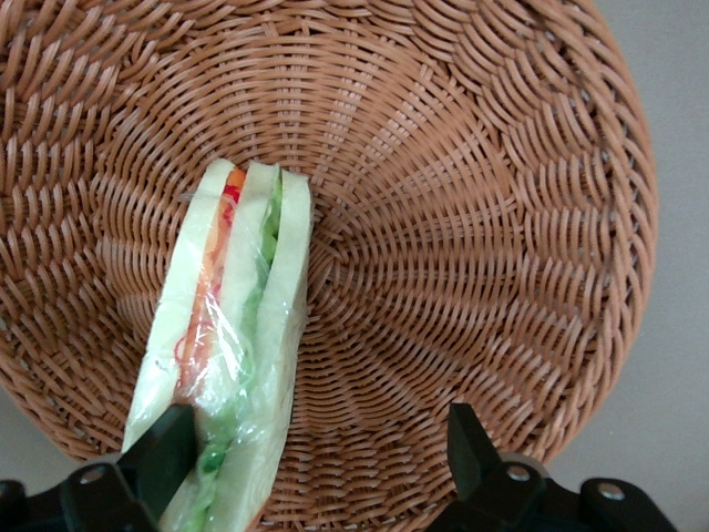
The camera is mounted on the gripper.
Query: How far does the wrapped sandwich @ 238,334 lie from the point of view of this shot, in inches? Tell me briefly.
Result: That's 5.5 inches.
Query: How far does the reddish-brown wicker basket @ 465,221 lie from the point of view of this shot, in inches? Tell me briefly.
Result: That's 8.1 inches.
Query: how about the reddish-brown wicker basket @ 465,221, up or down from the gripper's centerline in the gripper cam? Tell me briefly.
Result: Move up in the image.
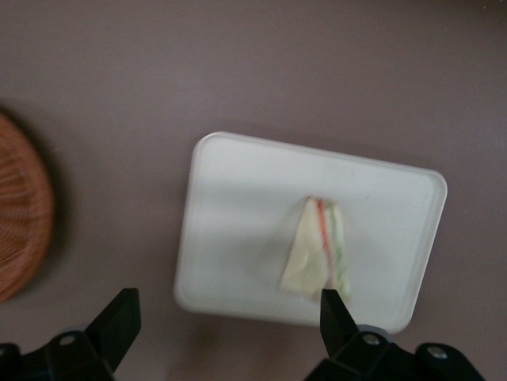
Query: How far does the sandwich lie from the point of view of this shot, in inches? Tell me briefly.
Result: That's 16.6 inches.
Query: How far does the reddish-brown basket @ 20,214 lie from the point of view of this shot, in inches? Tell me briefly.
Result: That's 16.3 inches.
